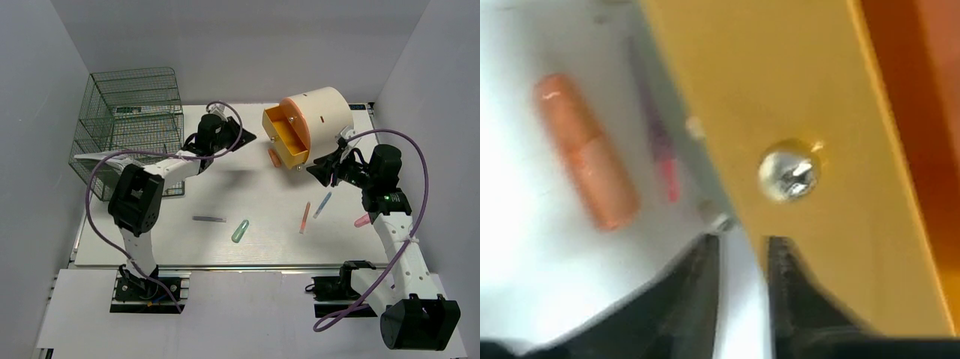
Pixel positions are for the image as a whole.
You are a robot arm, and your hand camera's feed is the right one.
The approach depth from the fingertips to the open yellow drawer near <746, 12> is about 3.7 in.
